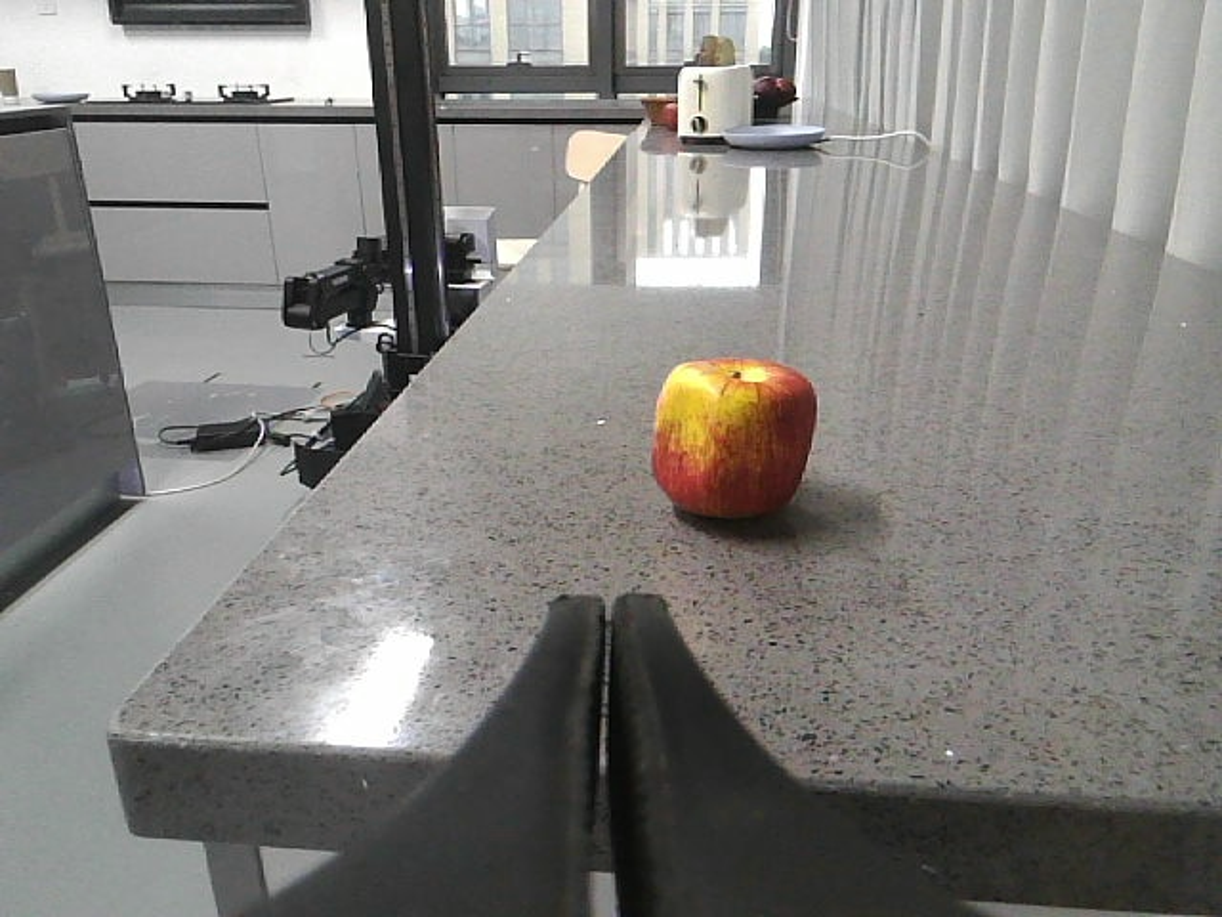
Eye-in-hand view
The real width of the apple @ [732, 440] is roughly 0.07 meters.
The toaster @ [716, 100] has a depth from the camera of 2.22 meters.
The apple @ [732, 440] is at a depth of 0.39 meters.
